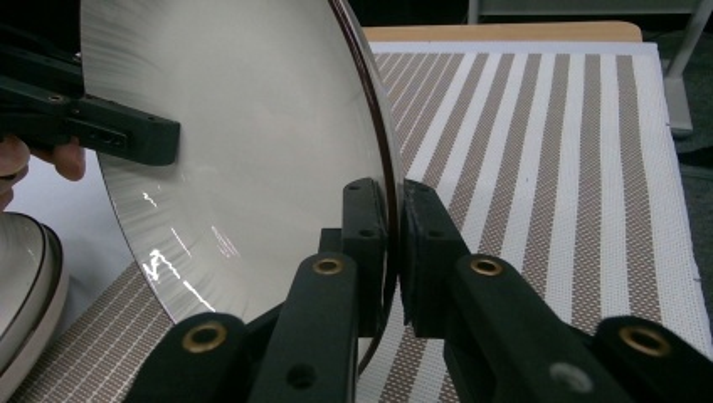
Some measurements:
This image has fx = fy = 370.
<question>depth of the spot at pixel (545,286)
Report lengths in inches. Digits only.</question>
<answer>6.7</answer>
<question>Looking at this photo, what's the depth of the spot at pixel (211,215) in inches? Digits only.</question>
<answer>7.1</answer>
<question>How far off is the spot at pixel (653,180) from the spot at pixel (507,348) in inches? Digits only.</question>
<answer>8.5</answer>
